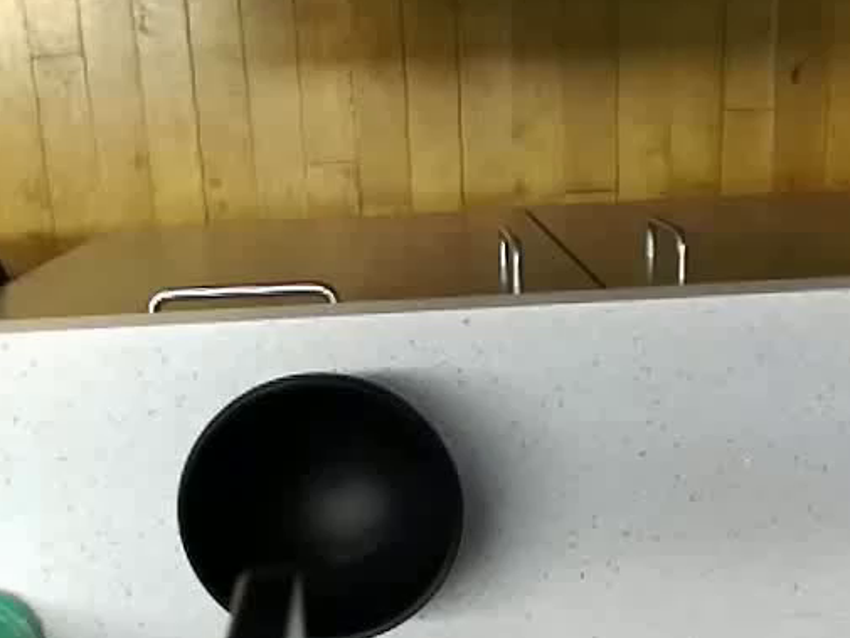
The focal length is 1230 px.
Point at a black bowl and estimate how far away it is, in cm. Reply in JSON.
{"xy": [318, 473], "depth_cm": 57.6}
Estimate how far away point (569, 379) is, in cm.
57.2
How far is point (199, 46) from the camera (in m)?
1.34
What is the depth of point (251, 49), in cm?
134.3
